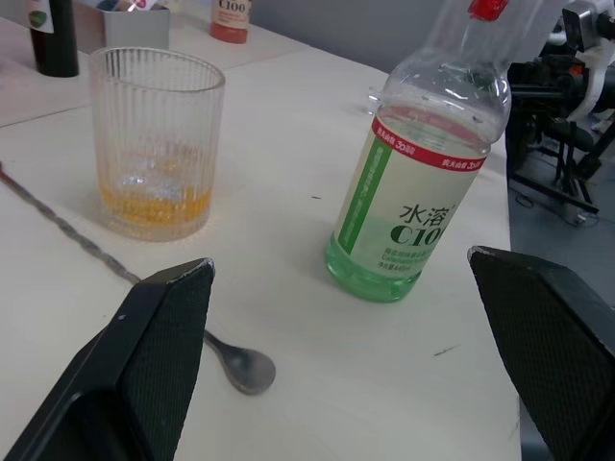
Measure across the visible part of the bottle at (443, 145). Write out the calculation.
Real size ≈ 6.1 cm
Edges: (372, 121), (485, 160)
Apparent size = √((485 - 372)² + (160 - 121)²) = 120 px
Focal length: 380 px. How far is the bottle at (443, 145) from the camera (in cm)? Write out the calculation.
Depth = focal length · real size / apparent size = 380 · 6.1 / 120 = 19.3 cm
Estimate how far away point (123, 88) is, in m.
0.18
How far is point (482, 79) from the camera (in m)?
0.18
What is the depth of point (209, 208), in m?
0.26
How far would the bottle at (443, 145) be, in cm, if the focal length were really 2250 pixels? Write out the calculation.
Depth = focal length · real size / apparent size = 2250 · 6.1 / 120 = 114.4 cm
